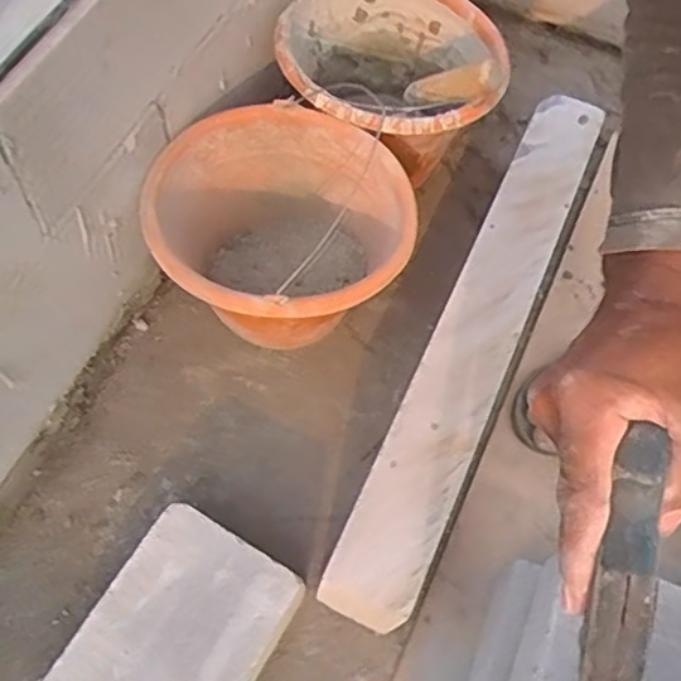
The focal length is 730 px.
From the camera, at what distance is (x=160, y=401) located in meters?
0.79

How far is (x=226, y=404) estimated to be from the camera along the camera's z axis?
797 mm

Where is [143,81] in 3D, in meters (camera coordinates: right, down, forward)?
(-0.178, -0.234, 0.660)

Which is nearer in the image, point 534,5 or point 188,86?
point 188,86

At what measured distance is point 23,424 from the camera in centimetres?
71.7

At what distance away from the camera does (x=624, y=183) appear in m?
0.34

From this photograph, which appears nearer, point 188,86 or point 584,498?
point 584,498

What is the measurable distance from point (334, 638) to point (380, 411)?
235mm

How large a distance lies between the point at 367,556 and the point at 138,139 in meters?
0.43

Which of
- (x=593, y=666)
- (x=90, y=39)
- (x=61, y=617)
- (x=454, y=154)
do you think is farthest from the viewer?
(x=454, y=154)

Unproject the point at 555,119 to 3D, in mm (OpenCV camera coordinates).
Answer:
(243, -250, 826)

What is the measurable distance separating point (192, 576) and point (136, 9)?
0.48 meters

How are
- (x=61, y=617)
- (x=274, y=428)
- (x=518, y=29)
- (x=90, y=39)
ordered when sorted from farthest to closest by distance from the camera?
1. (x=518, y=29)
2. (x=274, y=428)
3. (x=61, y=617)
4. (x=90, y=39)

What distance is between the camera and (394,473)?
2.038 ft

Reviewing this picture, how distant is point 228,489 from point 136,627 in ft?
0.56

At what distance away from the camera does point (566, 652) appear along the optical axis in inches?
21.62

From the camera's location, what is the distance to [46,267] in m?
0.63

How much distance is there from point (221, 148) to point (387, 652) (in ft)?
1.75

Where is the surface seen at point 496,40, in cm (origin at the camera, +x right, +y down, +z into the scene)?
(18.3, -35.2, 85.7)

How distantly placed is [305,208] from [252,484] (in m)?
0.32

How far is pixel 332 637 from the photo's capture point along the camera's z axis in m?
0.69

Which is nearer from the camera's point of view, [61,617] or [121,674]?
[121,674]

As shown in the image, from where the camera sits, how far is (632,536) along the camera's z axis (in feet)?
0.93
